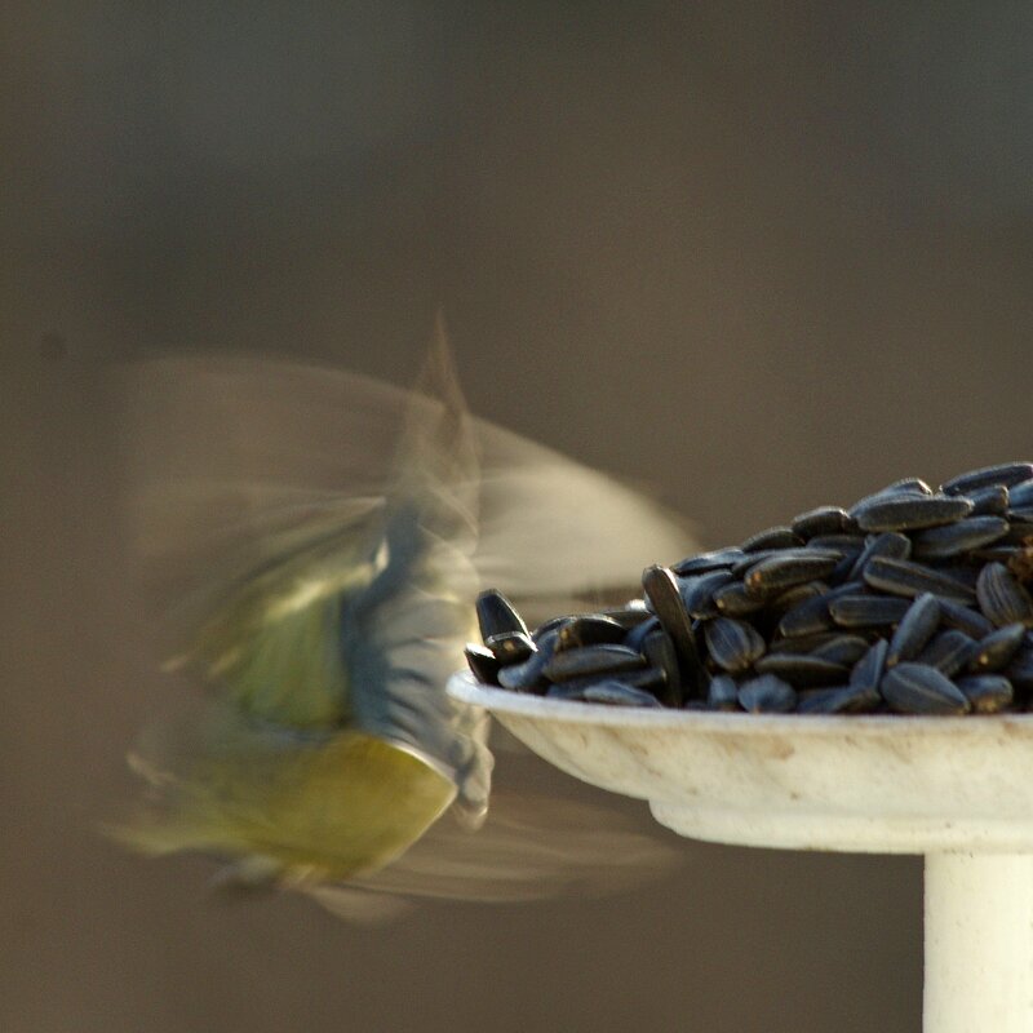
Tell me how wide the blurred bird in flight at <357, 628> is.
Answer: ~7.0 centimeters
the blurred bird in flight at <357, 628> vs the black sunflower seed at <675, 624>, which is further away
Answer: the blurred bird in flight
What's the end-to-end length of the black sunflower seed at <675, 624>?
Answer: ~1.1 centimeters
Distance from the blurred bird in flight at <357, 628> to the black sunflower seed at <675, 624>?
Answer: ~8.7 centimeters
